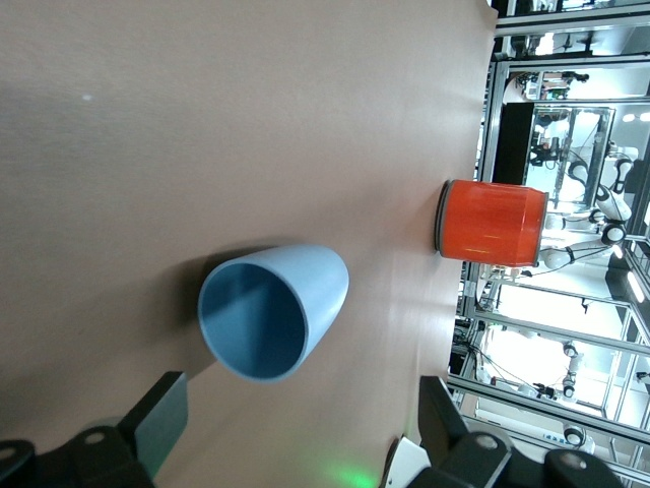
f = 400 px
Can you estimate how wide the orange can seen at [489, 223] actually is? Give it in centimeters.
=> Maybe 19.4cm.
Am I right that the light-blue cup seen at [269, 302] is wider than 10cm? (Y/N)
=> N.
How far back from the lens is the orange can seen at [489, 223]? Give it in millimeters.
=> 764mm or so.
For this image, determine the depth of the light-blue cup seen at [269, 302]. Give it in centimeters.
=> The light-blue cup seen at [269, 302] sits about 28.5cm away.
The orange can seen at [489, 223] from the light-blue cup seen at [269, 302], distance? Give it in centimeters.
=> Best guess: 60.2cm.
